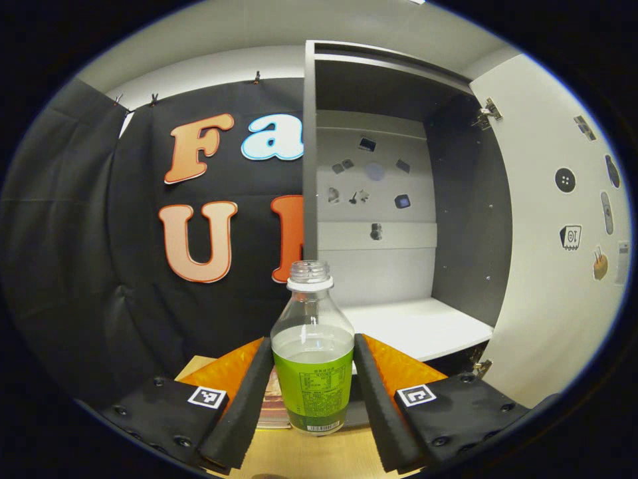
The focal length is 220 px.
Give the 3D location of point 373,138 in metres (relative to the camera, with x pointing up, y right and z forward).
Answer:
(0.340, 0.163, 0.553)

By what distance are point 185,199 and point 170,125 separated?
0.448 meters

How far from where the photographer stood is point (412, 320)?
41.4 centimetres

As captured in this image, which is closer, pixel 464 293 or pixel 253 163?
pixel 464 293

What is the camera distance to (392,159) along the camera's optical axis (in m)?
0.558

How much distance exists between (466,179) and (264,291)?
0.722 metres

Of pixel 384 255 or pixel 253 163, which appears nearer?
pixel 384 255

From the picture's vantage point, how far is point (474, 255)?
15.64 inches

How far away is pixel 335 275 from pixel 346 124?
1.639 feet

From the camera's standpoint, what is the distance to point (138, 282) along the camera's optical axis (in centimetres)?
64.0

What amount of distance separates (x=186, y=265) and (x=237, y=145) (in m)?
0.542

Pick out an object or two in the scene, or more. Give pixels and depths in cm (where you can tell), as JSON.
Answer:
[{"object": "bottle", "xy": [313, 359], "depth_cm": 11.3}, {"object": "cabinet", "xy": [393, 199], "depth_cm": 56.1}, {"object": "coaster", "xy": [276, 406]}]

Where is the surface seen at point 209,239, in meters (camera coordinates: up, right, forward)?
(0.003, -0.384, 0.678)

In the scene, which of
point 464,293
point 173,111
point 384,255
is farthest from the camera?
point 173,111

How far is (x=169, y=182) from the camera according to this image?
2.140ft

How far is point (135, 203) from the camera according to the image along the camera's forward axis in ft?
2.075

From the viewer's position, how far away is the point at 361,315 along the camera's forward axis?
1.564 feet

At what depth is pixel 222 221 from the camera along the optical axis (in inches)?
26.56
